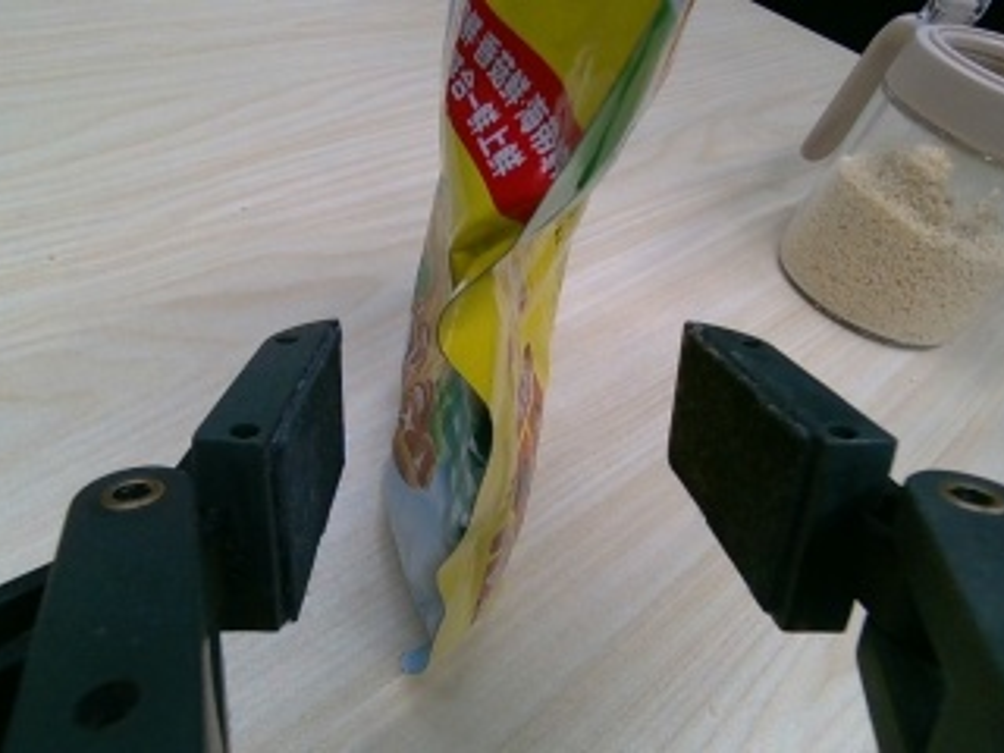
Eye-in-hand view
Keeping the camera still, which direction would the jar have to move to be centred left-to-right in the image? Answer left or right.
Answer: left
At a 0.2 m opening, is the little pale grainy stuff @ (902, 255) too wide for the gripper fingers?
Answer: nope
